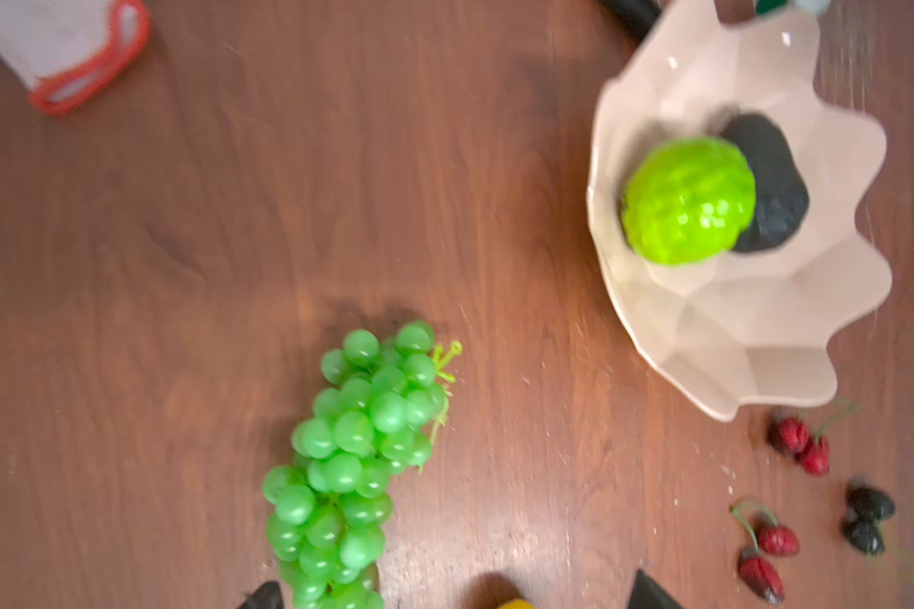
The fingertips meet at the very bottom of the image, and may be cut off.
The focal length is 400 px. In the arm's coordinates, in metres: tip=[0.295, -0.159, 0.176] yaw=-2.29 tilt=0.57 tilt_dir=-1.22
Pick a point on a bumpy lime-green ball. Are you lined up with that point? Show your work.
Bumpy lime-green ball: pixel (691, 191)
Going straight down, the gripper lands at: (388, 477)
Error right in the picture ≈ 0.178 m
Error up in the picture ≈ 0.152 m
Picture right, in the arm's axes = (cos(yaw), sin(yaw)) = (cos(-2.29), sin(-2.29)) = (-0.659, -0.752)
Picture up, in the arm's axes = (-sin(yaw), cos(yaw)) = (0.752, -0.659)
Move = error right × picture right + error up × picture up = 0.178 × (-0.659, -0.752) + 0.152 × (0.752, -0.659) = (-0.003, -0.234) m
Goal = tip + move = (0.295, -0.159) + (-0.003, -0.234) = (0.292, -0.393) m
Length of the move = √((-0.003)² + (-0.234)²) = 0.234 m
Lined up (within 0.02 m)? 0.234 ≥ 0.02, so no
